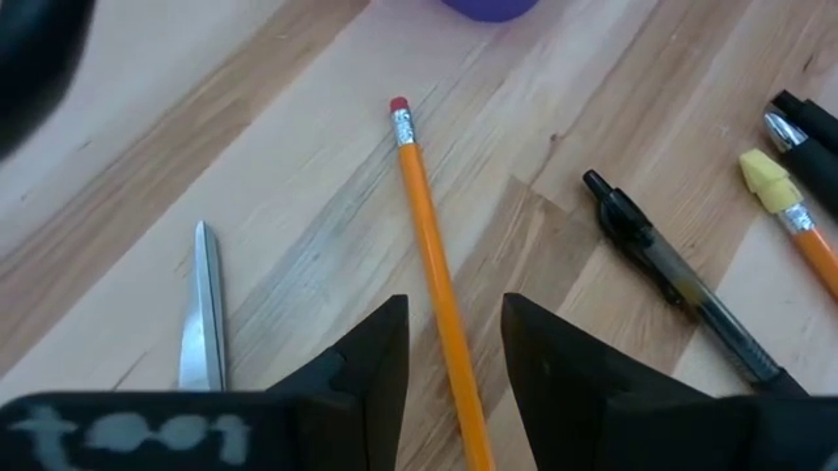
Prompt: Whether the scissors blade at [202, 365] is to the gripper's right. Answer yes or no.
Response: No.

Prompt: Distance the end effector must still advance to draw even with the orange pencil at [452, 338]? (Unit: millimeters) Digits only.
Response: 20

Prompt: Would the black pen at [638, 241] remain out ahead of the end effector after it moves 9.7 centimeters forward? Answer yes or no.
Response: No.

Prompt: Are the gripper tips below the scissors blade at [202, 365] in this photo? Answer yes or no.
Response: No.

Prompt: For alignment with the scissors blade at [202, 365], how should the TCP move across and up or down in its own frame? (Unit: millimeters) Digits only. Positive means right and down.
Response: -77, 24

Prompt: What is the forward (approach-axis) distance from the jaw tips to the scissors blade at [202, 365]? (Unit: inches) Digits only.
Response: 0.4

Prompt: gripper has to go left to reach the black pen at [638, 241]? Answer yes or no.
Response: No.

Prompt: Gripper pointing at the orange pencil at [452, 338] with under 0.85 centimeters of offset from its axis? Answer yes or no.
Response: No.

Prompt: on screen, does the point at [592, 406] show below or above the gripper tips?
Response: Below.

